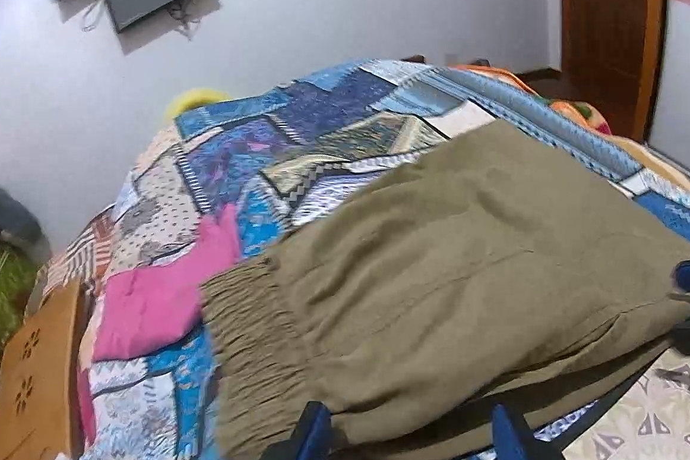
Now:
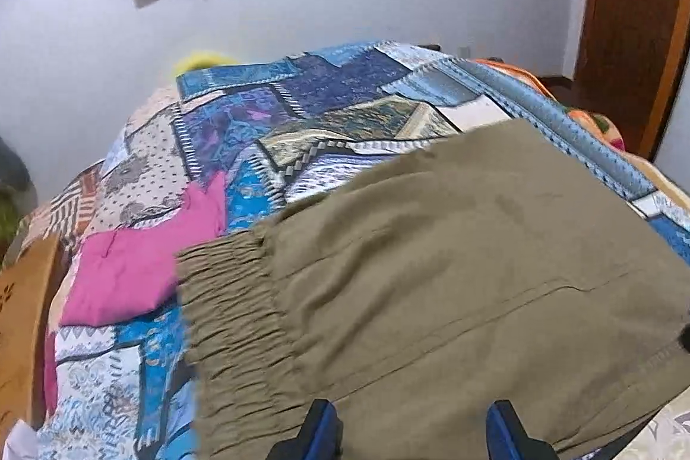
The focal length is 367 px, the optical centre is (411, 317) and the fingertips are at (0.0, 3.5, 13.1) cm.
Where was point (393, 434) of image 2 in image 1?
[398, 406]
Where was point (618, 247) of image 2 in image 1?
[601, 226]
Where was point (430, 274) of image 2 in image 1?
[423, 274]
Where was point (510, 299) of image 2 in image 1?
[493, 283]
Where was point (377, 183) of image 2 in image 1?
[371, 197]
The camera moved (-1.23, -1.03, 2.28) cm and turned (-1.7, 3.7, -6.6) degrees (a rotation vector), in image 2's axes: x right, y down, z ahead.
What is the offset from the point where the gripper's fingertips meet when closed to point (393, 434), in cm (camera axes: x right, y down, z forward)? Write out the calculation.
Same point in image 1: (398, 406)
Lens distortion: small
With the camera's turn undone = (398, 406) rotated by (1.7, -3.7, 6.6) degrees = (365, 392)
Parallax in y = 392 − 434 = -42 px
Pixels from centre = 392 − 317 = 75 px
Depth = (focal length × move down − pixels from centre × move ahead) ÷ parallax = (367 × (-1.03) − 75 × 2.28) ÷ (-42) = (-378.01 − 171) ÷ (-42) = -549.01 ÷ (-42) = 13.1 cm
Right of the camera = (x − centre x) × depth ÷ focal length = (393 − 411) × 13.1 ÷ 367 = -0.6 cm
Down from the camera = (y − centre y) × depth ÷ focal length = (434 − 317) × 13.1 ÷ 367 = 4.2 cm
Offset = (right, down, depth) − fingertips = (-0.6, 4.2, 13.1) − (0.0, 3.5, 13.1) = (-0.6, 0.7, 0.0) cm
Between the fingers? yes
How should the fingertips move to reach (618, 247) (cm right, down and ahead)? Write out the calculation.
Same point in image 1: (601, 226)
Lens distortion: large, but it has little effect on this depth
With the camera's turn undone = (601, 226) rotated by (1.7, -3.7, 6.6) degrees = (583, 238)
Parallax in x = 583 − 618 = -35 px
Pixels from centre = 583 − 411 = 172 px
Depth = (focal length × move right − pixels from centre × move ahead) ÷ parallax = (367 × (-1.23) − 172 × 2.28) ÷ (-35) = (-451.41 − 392.16) ÷ (-35) = -843.57 ÷ (-35) = 24.1 cm
Right of the camera ≈ 15.6 cm
Down from the camera ≈ -5.3 cm
Offset = (right, down, depth) − fingertips = (15.6, -5.3, 24.1) − (0.0, 3.5, 13.1) = (15.6, -8.8, 11.0) cm
Between the fingers? no
